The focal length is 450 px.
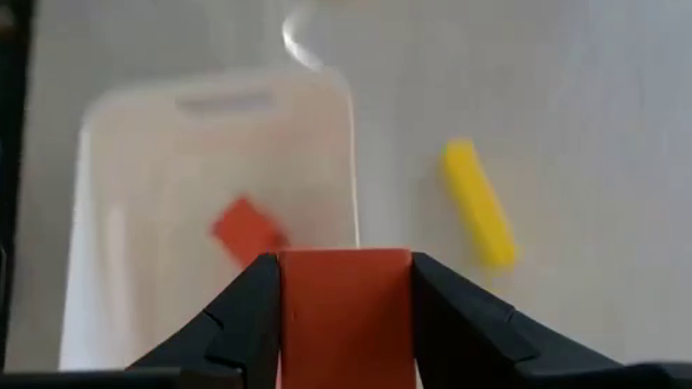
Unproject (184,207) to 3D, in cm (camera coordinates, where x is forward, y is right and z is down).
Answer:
(27.9, -10.3, 0.8)

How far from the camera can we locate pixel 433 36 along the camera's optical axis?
310 mm

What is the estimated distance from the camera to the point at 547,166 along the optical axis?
0.921 ft

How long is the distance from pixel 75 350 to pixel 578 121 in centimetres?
30.8

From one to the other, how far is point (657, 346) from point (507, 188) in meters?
0.11

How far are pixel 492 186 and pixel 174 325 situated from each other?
208 millimetres

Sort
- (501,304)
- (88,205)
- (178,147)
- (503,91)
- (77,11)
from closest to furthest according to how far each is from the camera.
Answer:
1. (501,304)
2. (88,205)
3. (178,147)
4. (503,91)
5. (77,11)

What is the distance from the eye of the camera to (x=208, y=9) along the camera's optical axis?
329mm

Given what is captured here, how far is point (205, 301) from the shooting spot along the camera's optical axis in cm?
26.5

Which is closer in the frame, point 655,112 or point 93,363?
point 93,363

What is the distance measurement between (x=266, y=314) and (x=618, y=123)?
0.928 ft

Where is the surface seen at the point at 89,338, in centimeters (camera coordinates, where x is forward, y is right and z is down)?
(21.8, -13.0, 7.3)

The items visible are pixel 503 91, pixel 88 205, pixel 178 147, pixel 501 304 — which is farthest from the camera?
pixel 503 91

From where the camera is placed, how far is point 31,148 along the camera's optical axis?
0.31 meters

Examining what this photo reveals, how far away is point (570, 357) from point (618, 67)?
28.9cm

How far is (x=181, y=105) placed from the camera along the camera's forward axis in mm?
236

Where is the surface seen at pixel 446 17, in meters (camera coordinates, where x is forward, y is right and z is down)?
(0.314, 0.067, -0.120)

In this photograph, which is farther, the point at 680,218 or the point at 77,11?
the point at 77,11

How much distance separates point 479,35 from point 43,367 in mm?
350

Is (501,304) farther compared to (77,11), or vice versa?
(77,11)

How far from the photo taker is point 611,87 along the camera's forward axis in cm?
29.2

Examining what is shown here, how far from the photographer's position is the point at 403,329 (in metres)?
0.09

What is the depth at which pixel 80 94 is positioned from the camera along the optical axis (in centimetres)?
31.7
